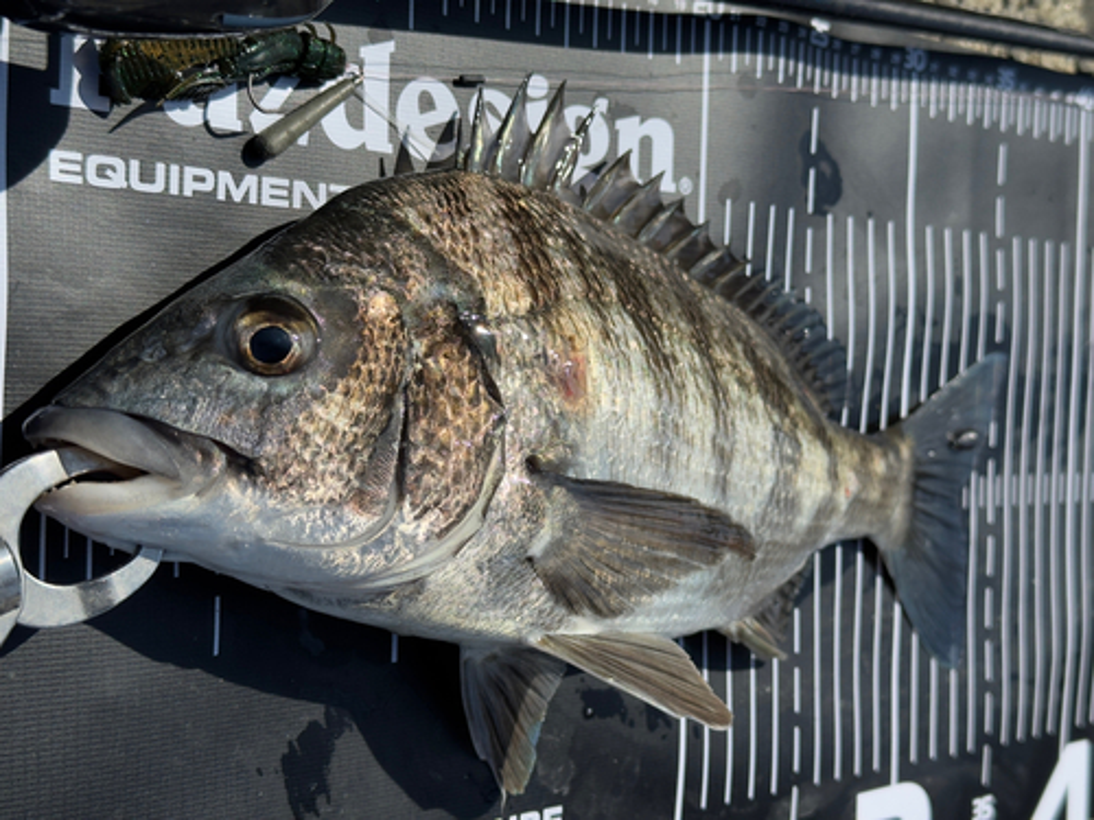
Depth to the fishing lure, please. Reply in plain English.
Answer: Its depth is about 525 millimeters.
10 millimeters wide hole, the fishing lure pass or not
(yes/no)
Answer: No
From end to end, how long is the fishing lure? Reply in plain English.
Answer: Estimated 95 millimeters.
